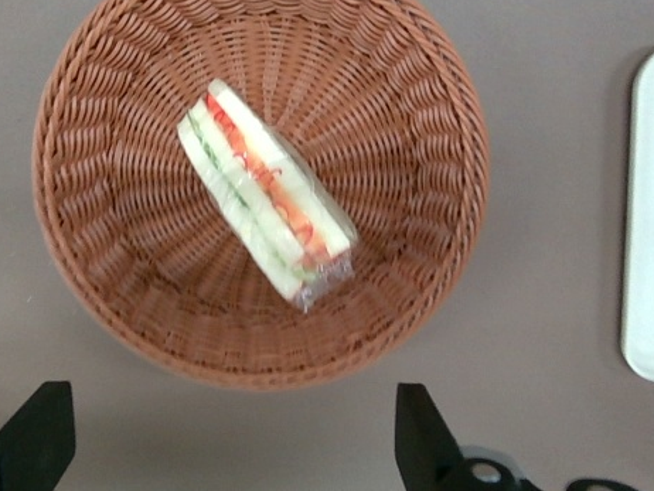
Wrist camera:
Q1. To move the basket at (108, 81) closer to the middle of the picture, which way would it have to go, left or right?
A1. right

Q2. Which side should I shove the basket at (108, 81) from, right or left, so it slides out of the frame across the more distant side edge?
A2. left

